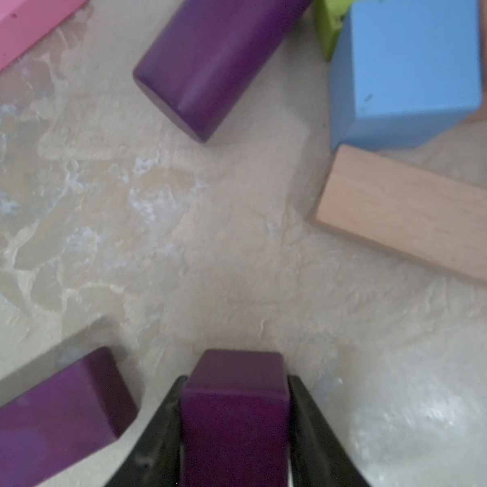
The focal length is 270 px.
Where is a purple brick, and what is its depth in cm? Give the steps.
Position in the image: (76, 411)
Edge pixels: (27, 391), (70, 465)
Span in pixels = sqrt((70 - 27)^2 + (465 - 391)^2) = 86 px
True span: about 2.8 cm
Depth = focal length * true span / span in pixels = 270 * 2.8 / 86 = 8.8 cm
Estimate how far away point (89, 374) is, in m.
0.095
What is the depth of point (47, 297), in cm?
11.4
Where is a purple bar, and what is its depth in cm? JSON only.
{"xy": [198, 68], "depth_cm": 8.0}
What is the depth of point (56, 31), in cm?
11.6
